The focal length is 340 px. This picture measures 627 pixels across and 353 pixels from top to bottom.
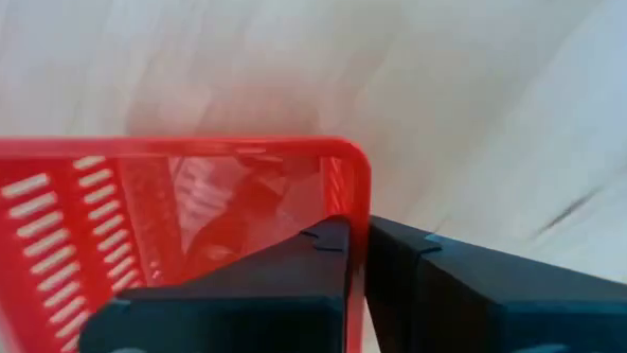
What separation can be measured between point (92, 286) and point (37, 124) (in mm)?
71

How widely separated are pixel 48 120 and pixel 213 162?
69 mm

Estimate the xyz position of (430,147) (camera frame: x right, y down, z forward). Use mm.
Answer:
(43, -11, 125)

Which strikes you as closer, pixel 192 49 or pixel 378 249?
pixel 378 249

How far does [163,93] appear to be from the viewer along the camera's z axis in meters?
0.13

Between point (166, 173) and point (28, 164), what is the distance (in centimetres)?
4.6

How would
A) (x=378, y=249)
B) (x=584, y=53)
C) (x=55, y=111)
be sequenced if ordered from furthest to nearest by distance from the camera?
(x=55, y=111) > (x=584, y=53) > (x=378, y=249)

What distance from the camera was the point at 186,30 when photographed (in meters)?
0.12

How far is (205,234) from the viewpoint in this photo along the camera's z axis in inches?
6.17

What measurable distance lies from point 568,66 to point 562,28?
12 mm

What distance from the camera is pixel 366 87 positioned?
0.390 ft

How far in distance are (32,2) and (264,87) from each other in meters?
0.09

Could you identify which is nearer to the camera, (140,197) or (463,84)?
(463,84)

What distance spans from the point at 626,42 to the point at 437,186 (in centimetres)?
7.4

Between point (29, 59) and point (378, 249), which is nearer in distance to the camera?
point (378, 249)

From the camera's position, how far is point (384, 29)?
0.367 ft

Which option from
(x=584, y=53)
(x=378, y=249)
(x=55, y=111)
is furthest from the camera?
(x=55, y=111)

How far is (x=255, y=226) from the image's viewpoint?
0.15 meters

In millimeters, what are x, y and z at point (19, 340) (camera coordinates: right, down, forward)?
(-106, 59, 124)

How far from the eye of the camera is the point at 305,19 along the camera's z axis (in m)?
0.11

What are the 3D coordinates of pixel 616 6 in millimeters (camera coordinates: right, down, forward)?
(94, -53, 103)

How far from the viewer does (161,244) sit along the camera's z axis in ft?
0.53

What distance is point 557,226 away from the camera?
132 mm
